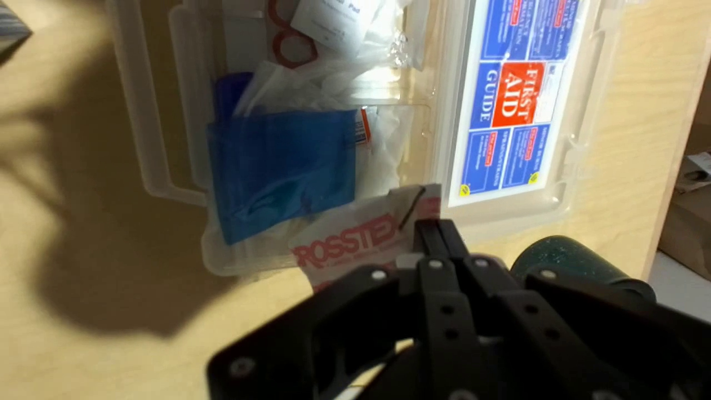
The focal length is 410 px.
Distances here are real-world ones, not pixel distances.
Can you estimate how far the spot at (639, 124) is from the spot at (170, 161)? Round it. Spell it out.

forty-four centimetres

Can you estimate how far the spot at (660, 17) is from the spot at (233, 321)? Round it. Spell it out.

forty-eight centimetres

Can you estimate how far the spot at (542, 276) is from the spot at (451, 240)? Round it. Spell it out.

three centimetres

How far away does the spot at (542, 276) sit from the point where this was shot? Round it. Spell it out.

twelve centimetres

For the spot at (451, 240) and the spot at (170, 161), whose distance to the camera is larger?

the spot at (170, 161)

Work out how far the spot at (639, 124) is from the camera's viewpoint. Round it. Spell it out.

forty-two centimetres

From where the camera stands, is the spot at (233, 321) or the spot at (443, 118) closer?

the spot at (443, 118)

